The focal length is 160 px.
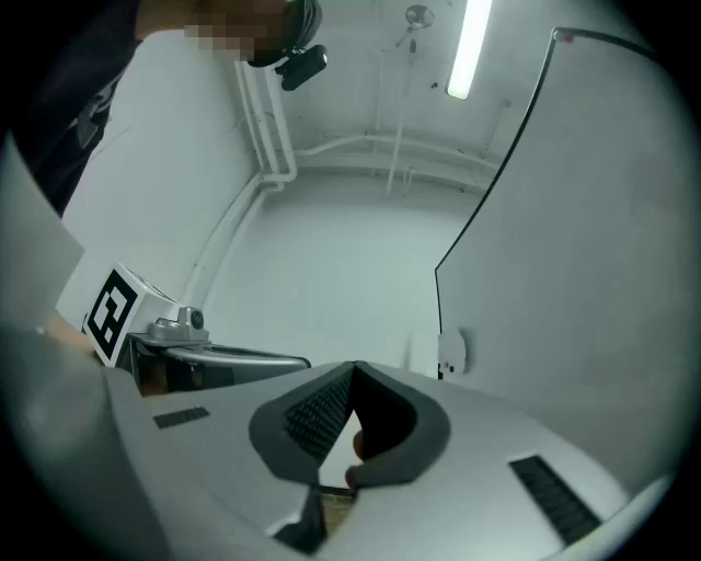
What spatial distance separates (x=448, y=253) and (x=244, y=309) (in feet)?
5.424

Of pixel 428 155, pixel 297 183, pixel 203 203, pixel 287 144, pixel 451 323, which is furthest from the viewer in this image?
pixel 297 183

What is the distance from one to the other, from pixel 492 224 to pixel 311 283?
1.347 meters

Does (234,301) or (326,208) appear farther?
(326,208)

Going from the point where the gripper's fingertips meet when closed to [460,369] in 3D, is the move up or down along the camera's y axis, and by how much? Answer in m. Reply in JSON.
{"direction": "down", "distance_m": 0.321}

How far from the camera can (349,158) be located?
6.065 ft

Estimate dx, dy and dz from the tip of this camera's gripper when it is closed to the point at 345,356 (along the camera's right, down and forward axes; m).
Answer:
(-0.032, 0.544, 1.107)

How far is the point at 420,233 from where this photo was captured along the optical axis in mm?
1764

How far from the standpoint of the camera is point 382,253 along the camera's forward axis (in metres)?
1.630

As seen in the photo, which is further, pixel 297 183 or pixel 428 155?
pixel 297 183

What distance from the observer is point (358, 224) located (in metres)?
1.805

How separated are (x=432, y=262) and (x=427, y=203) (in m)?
0.982

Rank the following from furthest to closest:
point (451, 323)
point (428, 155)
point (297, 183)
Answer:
point (297, 183) → point (428, 155) → point (451, 323)

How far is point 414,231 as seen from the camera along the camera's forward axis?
5.827 feet

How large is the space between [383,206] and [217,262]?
6.277 feet

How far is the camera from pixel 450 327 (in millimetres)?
742

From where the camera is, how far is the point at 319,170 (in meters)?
2.244

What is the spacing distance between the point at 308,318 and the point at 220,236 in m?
1.030

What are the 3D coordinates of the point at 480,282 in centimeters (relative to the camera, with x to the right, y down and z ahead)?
(50.4, 1.0, 54.8)

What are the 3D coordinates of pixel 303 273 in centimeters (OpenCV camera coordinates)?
(-43.8, -5.8, 152.3)

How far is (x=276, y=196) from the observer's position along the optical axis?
2.048 metres

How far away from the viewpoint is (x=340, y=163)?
6.319ft

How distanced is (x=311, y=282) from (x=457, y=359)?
1245mm

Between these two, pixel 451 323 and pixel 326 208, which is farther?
pixel 326 208

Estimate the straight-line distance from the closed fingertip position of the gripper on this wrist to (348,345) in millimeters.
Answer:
1236

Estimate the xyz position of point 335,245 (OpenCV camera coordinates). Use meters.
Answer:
(-0.152, -0.343, 1.665)

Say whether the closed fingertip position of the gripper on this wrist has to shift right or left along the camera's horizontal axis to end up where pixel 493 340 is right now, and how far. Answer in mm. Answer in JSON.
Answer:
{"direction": "right", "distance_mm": 478}
